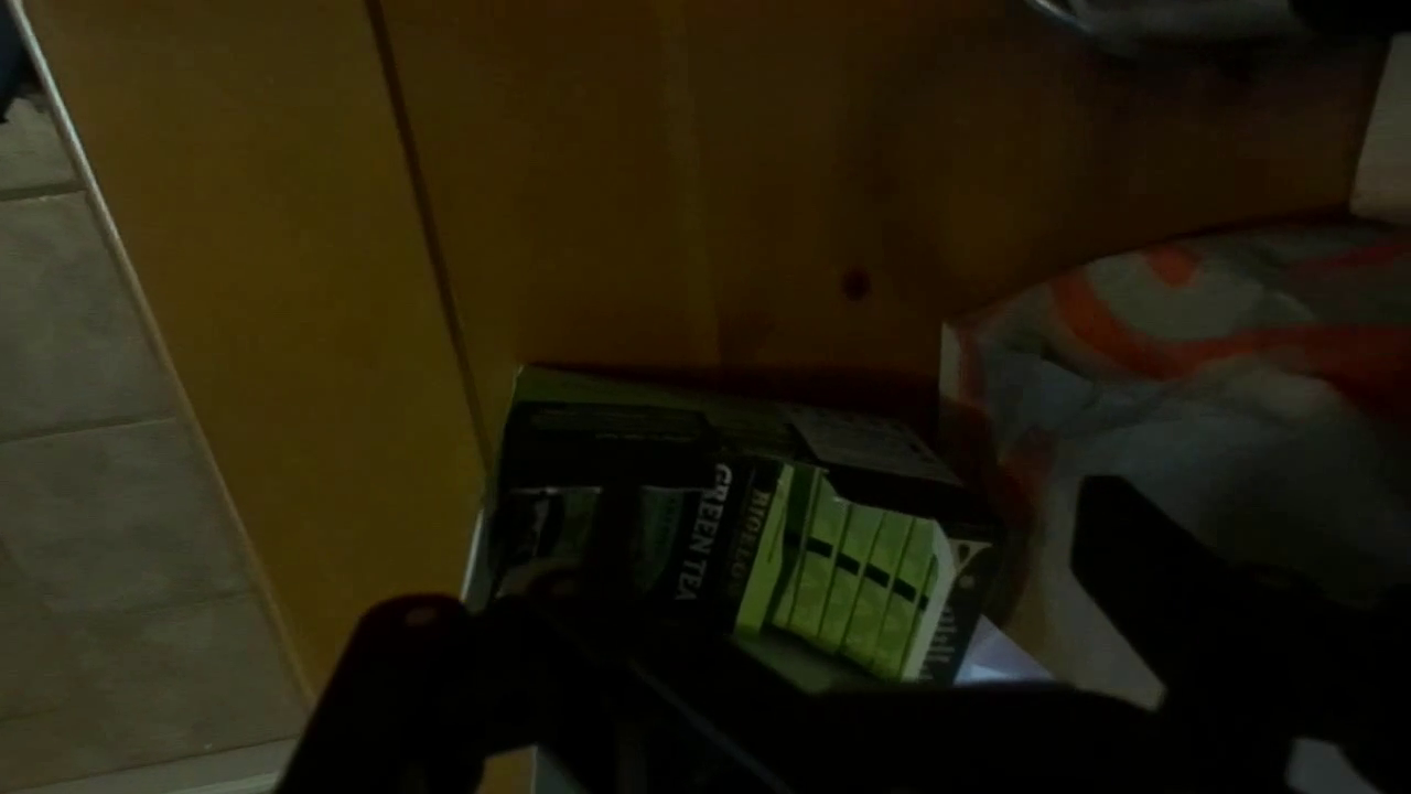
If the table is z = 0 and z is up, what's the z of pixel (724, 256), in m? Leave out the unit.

0.000

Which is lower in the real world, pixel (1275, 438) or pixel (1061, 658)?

pixel (1061, 658)

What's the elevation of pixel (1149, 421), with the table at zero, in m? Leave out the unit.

0.082

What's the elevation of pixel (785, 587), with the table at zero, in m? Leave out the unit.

0.071

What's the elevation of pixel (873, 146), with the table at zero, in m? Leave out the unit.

0.000

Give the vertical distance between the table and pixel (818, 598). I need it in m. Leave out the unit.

0.072

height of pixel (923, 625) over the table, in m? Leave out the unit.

0.079

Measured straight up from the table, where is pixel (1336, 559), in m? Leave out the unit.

0.139

